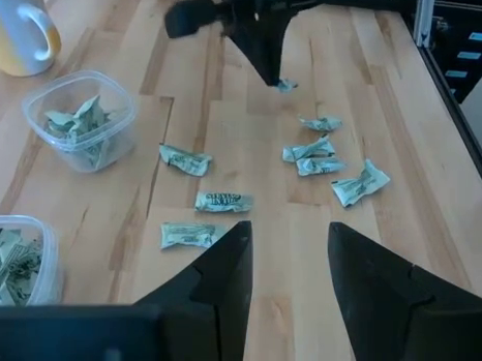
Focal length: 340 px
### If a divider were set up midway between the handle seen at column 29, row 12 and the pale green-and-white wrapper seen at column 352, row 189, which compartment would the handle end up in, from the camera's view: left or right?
left

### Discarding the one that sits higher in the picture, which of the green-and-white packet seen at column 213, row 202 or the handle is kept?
the green-and-white packet

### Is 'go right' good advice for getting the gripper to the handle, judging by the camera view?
no

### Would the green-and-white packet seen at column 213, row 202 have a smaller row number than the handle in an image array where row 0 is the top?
no

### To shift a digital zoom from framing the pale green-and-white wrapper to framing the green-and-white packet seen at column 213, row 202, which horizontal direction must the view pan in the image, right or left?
left

